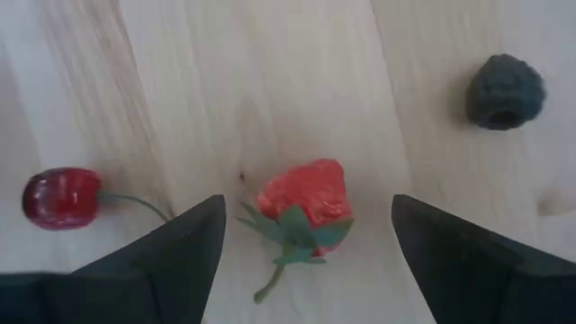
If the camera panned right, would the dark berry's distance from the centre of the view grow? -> no
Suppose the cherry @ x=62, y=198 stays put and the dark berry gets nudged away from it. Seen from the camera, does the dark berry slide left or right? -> right
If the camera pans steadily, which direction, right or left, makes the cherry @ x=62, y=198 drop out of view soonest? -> right
